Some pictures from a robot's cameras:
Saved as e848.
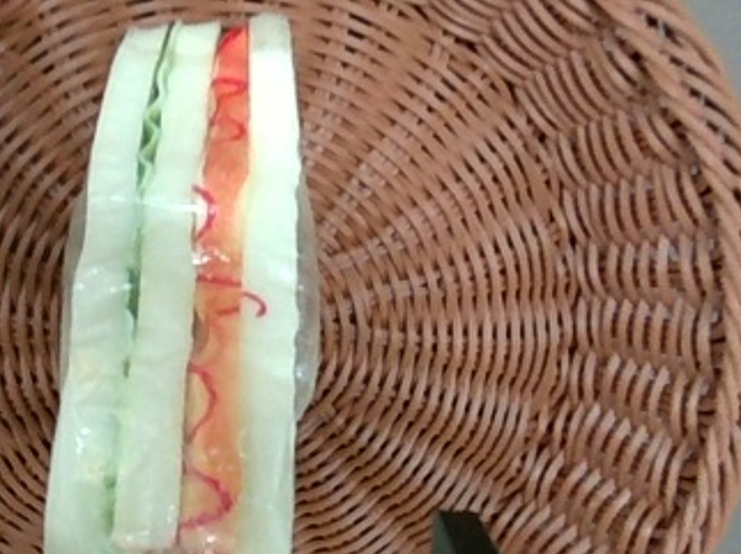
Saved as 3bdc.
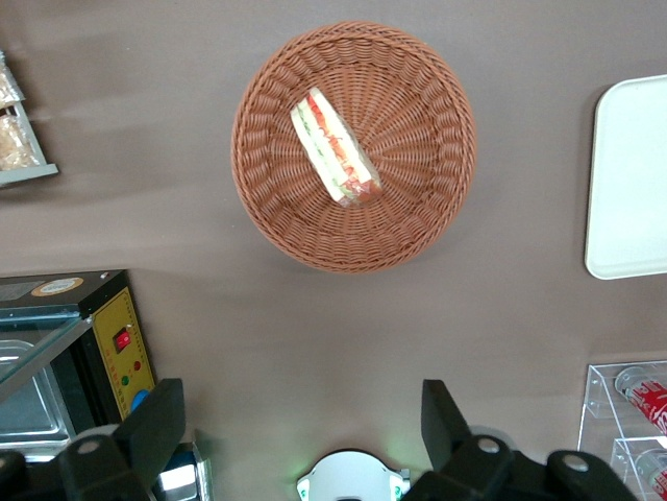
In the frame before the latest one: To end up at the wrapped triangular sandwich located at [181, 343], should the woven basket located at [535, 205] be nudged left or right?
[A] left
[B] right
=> A
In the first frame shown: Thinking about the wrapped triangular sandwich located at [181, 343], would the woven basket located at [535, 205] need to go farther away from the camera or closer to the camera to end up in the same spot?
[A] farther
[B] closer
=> B
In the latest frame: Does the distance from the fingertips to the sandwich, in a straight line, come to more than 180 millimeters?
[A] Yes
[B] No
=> A
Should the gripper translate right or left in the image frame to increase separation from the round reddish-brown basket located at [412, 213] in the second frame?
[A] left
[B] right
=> A
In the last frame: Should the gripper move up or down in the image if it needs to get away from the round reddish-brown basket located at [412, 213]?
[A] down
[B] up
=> A
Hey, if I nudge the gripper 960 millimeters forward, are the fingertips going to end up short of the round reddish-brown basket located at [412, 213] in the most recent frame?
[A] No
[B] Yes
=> A
